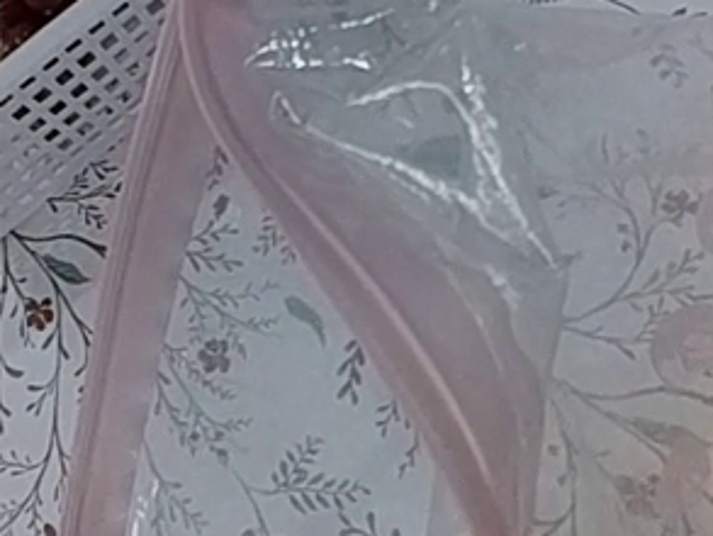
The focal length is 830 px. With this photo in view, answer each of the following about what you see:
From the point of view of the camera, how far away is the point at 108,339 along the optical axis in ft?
1.055

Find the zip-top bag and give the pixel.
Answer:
[680, 225]

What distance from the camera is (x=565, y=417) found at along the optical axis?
0.272m

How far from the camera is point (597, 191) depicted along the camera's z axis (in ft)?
0.969

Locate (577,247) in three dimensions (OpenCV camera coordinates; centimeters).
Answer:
(7.9, -0.7, 29.0)

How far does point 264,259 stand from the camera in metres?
0.323

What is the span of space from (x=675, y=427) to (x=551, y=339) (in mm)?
52

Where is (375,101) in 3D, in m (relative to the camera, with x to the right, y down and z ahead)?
(0.007, -0.065, 0.323)

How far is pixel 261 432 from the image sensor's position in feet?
0.979

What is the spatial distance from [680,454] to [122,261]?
222mm

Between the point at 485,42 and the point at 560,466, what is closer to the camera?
the point at 560,466

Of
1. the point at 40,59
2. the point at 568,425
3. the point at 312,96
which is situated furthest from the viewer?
the point at 312,96

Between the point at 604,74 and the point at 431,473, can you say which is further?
the point at 604,74

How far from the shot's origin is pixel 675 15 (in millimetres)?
313

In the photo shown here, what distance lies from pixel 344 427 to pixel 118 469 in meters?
0.091

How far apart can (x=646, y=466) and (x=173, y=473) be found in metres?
0.168

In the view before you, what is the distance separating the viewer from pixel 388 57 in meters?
0.328

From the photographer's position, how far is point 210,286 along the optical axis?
1.064 feet
